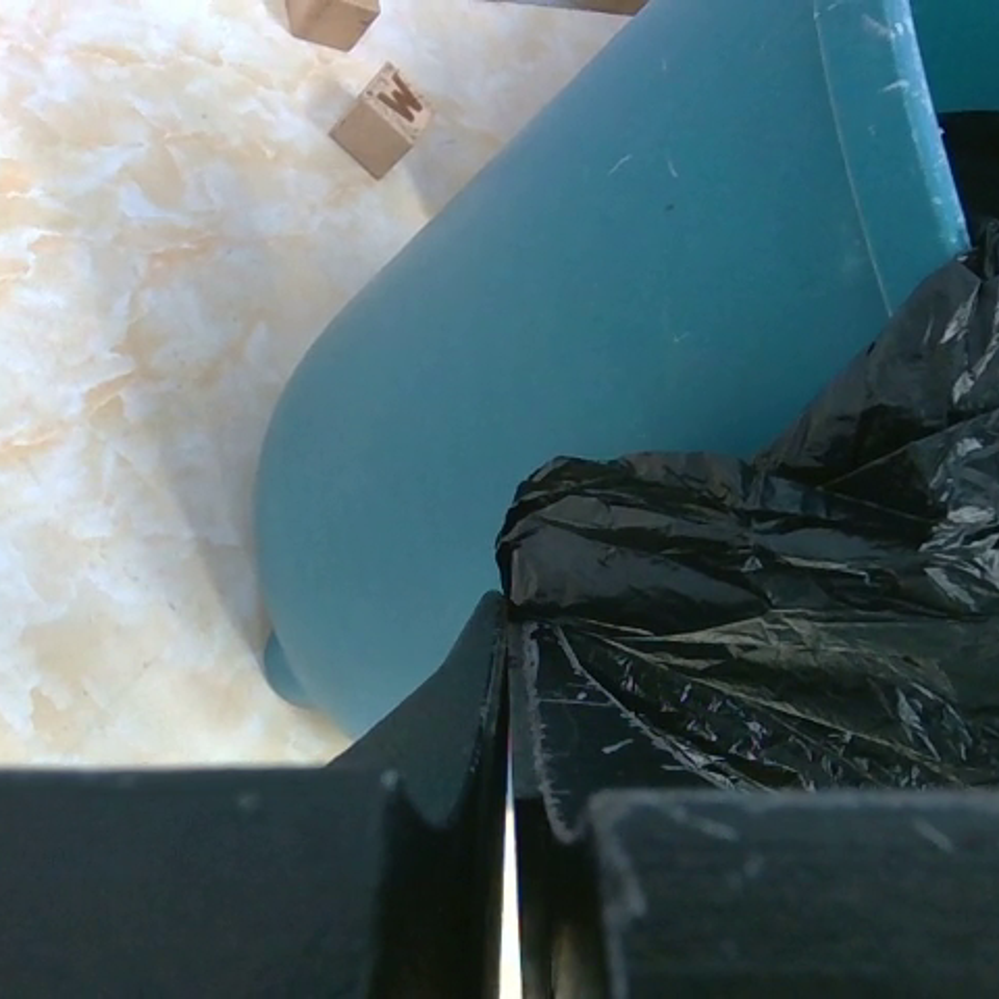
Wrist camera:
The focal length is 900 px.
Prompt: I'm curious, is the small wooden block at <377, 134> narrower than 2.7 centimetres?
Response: No

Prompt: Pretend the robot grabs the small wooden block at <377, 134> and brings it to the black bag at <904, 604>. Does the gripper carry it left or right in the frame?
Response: Right

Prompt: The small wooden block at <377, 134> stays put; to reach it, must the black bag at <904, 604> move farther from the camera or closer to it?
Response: Farther

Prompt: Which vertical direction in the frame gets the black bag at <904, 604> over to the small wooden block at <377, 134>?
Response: Up

